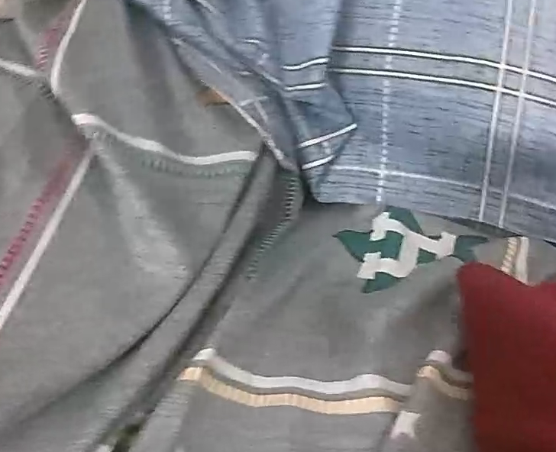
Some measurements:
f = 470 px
### Say which is nearer to the lens: point x=407, y=444 or point x=213, y=182.
a. point x=213, y=182
b. point x=407, y=444
b.

### How much is the distance from point x=75, y=405 to point x=443, y=359?
a. 153 mm
b. 216 mm
c. 109 mm
a.

### Is point x=374, y=234 nearer to the point the photo was taken from than point x=443, y=359?
a. Yes
b. No
b.

